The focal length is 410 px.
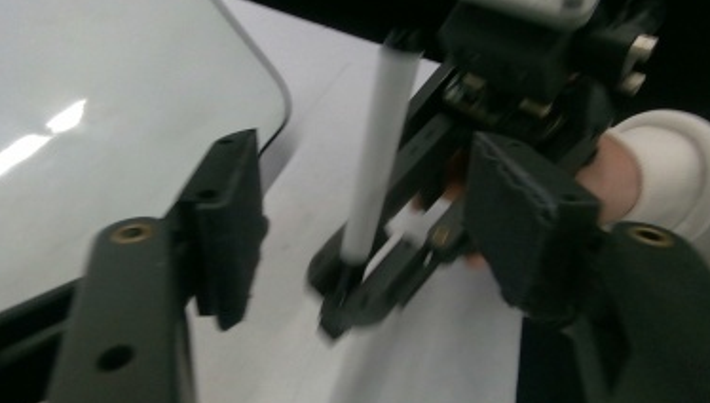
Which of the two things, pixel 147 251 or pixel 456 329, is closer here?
pixel 147 251

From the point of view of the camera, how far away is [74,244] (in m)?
0.18

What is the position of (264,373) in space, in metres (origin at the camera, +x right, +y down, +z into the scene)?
(-0.047, 0.089, 0.212)

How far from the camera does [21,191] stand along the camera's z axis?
0.548ft

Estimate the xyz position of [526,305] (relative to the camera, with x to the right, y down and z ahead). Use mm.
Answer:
(36, 22, 87)

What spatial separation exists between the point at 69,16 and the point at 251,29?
0.870ft

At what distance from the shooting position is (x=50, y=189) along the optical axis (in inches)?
6.88

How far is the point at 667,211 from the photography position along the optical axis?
21.4 cm

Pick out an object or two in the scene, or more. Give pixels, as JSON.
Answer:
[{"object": "marker", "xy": [378, 135]}]

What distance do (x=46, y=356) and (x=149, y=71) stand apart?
200mm

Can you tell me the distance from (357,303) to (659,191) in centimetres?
16.5

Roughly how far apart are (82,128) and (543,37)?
20.0cm

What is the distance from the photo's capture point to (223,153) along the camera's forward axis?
97mm

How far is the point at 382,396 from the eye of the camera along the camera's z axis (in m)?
0.22

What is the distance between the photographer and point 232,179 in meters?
0.09

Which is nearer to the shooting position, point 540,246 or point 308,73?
point 540,246

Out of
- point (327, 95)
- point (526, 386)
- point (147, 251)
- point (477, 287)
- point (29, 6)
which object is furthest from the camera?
point (327, 95)

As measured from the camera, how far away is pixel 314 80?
0.40 metres
